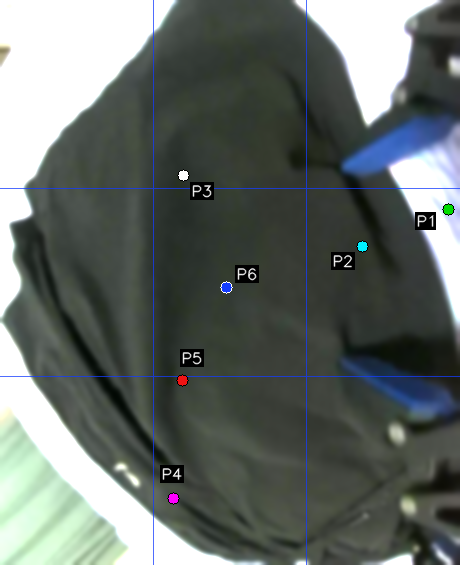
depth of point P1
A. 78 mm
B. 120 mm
A.
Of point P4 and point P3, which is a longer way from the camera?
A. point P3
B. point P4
B.
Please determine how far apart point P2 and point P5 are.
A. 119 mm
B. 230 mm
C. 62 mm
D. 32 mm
A.
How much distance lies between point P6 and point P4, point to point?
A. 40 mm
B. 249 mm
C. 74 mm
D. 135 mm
B.
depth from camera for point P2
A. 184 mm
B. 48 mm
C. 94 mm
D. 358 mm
C.
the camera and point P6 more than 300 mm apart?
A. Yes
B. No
B.
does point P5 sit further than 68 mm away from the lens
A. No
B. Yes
B.
